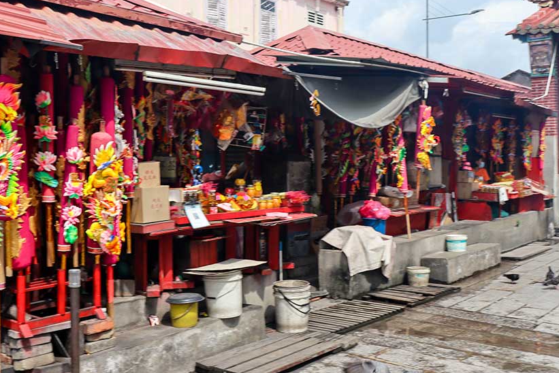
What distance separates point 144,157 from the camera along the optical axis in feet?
25.1

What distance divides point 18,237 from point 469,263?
9019 millimetres

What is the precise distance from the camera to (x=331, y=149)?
11680mm

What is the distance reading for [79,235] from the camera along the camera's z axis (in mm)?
6322

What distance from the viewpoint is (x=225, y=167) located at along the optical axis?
33.4 ft

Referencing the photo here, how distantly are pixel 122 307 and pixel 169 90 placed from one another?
9.33 feet

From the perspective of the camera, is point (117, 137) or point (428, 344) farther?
point (428, 344)

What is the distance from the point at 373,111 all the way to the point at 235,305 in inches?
167

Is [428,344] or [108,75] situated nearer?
[108,75]

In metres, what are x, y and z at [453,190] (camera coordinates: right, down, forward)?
(4.41, 0.11, 15.18)

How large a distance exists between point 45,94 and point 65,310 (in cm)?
222

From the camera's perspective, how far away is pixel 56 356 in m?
6.13

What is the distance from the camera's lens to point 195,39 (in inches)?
307

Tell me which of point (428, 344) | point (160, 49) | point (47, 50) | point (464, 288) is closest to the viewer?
point (47, 50)

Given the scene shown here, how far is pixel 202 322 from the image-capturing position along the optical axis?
7200 millimetres

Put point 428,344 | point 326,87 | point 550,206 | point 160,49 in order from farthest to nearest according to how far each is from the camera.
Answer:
point 550,206 > point 326,87 > point 428,344 > point 160,49

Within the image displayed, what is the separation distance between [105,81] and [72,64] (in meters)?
0.38

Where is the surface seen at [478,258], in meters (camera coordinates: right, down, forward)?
(4.11, 1.48, 12.39)

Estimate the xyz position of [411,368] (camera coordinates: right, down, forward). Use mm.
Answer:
(1536, 2118, 6979)

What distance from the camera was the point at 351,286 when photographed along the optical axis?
991 cm

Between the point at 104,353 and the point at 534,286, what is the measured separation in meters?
8.20

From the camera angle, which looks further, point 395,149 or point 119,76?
point 395,149

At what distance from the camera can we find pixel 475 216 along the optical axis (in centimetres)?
1518
